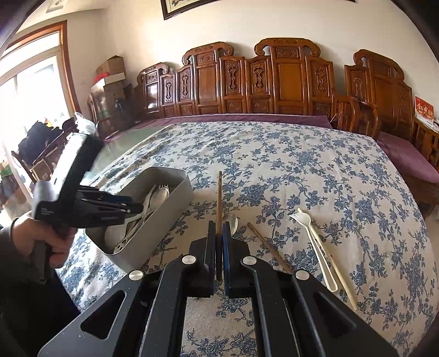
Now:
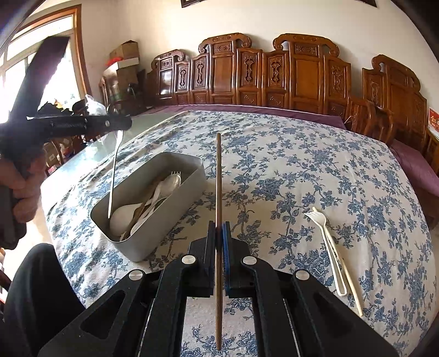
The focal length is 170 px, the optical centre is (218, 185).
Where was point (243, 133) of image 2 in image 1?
[228, 142]
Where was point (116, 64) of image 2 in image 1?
[102, 80]
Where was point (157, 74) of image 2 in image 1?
[144, 88]
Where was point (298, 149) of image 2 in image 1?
[282, 153]
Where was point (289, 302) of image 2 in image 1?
on the gripper
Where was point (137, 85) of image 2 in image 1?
[124, 100]
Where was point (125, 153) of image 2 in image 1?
[115, 169]
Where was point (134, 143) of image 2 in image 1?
[123, 160]
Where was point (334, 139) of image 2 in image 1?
[319, 139]
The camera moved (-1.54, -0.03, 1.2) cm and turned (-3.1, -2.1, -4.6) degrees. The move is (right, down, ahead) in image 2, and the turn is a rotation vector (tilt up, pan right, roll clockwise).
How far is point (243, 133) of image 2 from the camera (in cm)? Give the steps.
Same point in image 1: (228, 142)
Lens distortion: small
Without the rotation = (228, 142) rotated by (3.1, 2.1, 4.6) degrees = (238, 133)
Shift in x = 238 − 243 = -5 px, too small to triangulate
Estimated depth ≈ 50.7 cm
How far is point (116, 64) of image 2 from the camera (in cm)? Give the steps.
Same point in image 1: (102, 80)
Lens distortion: too large to triangulate
Estimated depth ≈ 129.6 cm
